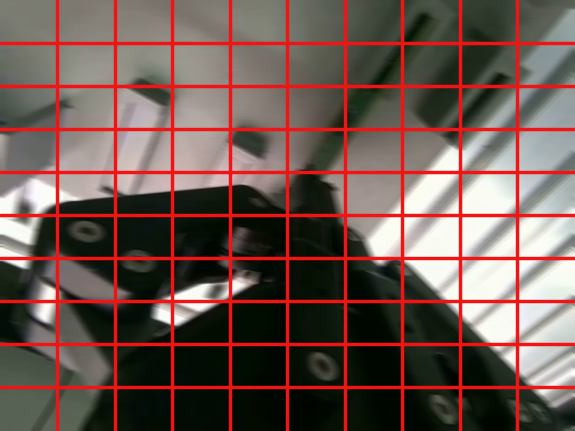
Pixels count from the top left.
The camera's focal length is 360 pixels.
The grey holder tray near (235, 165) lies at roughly 162 millimeters from the camera.
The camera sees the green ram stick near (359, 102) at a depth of 145 millimeters.
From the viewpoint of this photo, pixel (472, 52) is 138 millimeters away.
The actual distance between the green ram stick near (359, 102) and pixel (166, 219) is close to 94 millimeters.
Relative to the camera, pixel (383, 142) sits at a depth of 165 millimeters.
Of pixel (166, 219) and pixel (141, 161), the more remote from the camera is pixel (141, 161).
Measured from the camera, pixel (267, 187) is 178 millimeters away.
